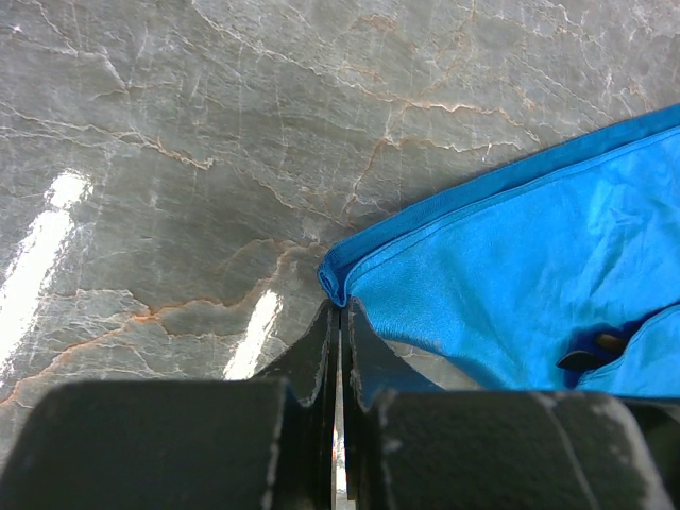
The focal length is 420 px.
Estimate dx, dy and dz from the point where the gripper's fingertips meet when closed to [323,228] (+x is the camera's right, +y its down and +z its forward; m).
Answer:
(-0.009, -0.032, 0.050)

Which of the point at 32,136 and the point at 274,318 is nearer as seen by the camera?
the point at 32,136

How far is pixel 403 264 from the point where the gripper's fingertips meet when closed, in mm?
79

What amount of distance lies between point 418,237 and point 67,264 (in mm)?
157

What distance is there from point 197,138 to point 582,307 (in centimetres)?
27.5

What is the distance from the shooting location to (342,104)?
198mm

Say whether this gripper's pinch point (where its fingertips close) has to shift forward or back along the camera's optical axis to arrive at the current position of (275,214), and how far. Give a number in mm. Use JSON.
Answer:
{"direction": "forward", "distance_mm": 38}

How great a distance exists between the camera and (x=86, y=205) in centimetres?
15.4

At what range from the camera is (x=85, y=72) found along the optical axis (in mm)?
151

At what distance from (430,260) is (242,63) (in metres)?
0.13

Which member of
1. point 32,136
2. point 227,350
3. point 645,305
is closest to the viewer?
point 32,136

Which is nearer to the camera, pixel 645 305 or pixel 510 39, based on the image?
pixel 510 39

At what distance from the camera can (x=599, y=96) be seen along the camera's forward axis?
0.28 meters

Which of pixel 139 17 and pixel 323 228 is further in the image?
pixel 323 228

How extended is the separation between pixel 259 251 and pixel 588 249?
23.1cm

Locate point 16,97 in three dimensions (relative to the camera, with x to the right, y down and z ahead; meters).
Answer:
(-0.114, -0.055, 0.142)

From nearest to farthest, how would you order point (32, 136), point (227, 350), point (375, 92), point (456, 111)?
1. point (32, 136)
2. point (227, 350)
3. point (375, 92)
4. point (456, 111)

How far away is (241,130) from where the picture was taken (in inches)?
7.00

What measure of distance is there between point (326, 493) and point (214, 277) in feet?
0.40

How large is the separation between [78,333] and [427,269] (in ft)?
0.54

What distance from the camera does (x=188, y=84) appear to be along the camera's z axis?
0.547 feet

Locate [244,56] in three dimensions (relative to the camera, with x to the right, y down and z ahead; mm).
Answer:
(-43, -85, 175)

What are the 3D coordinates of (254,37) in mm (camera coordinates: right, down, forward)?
(-39, -94, 177)

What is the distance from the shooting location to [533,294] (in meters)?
0.27

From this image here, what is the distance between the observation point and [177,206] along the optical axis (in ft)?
0.56

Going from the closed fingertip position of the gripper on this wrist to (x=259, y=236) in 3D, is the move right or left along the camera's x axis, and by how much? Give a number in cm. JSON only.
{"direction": "left", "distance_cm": 3.7}

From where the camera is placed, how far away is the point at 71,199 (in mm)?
152
